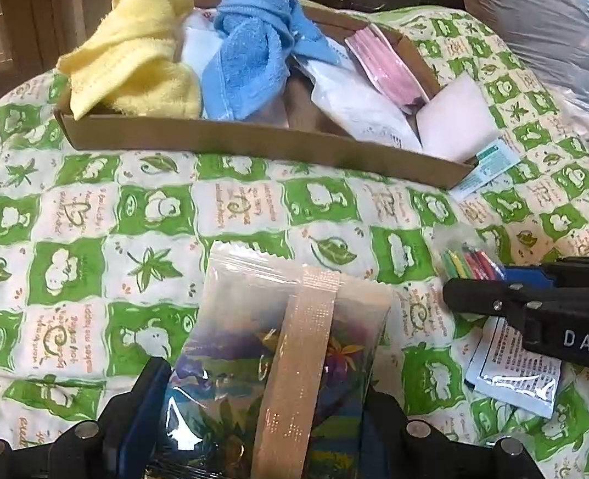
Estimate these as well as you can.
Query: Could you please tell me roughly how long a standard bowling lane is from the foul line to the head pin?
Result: It is 60 feet, or about 18.3 metres, from the foul line to the head pin.
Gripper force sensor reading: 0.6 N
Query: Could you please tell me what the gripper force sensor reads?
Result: The gripper force sensor reads 0.6 N.
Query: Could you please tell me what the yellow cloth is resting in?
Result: In the cardboard box.
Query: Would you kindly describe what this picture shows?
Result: Black robot grippers are over a green and white patterned cloth, with a clear plastic packet in front and a cardboard box of cloths and packets behind it.
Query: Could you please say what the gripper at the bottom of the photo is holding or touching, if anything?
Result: It appears to be holding a clear plastic packet with colourful contents and a tan strip down it.
Query: Could you estimate how far the spot at <275, 366> is from the camera?
Result: 87 millimetres
